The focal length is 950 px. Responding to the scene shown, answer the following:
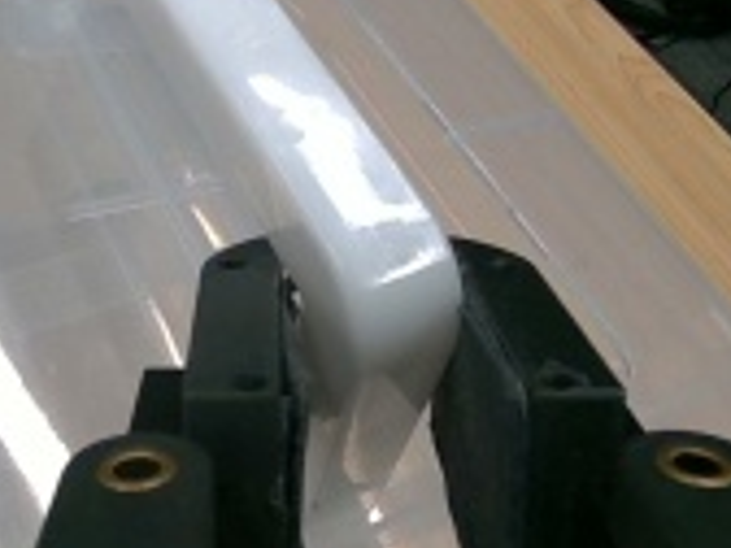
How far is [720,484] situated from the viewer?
70mm

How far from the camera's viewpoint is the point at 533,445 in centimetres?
7.6

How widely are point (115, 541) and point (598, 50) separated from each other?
1.592 ft

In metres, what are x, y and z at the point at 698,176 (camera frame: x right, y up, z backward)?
(0.158, 0.047, -0.466)

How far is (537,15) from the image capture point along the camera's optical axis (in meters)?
0.515

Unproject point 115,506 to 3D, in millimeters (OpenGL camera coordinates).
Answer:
(-17, -16, -65)

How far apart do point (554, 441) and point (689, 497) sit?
0.036 ft

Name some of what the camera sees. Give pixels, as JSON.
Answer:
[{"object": "glossy white handle", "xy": [237, 93]}]

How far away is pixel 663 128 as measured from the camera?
0.481 meters

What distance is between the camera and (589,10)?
0.526 meters

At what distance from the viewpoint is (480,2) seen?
51.3 centimetres

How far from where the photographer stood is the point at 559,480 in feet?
0.253

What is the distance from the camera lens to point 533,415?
0.076m
